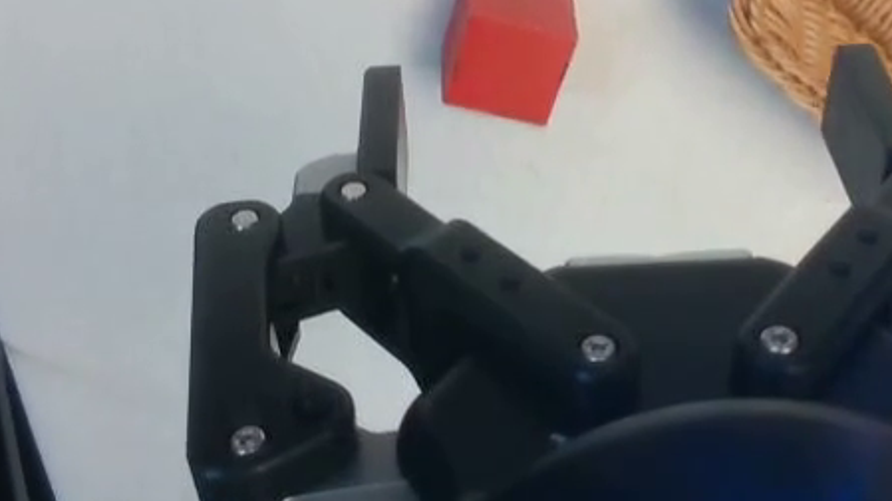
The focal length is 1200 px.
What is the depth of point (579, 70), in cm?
58.7
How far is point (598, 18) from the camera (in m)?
0.569
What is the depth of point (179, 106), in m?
0.598
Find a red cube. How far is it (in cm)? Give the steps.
Position in the image: (511, 34)
Endpoints: (450, 28), (569, 59)
Size in the image = √((569 - 450)² + (59 - 28)²) = 123 px
True size ≈ 5.4 cm
Depth = focal length · true size / size in the image = 1200 · 5.4 / 123 = 52.7 cm
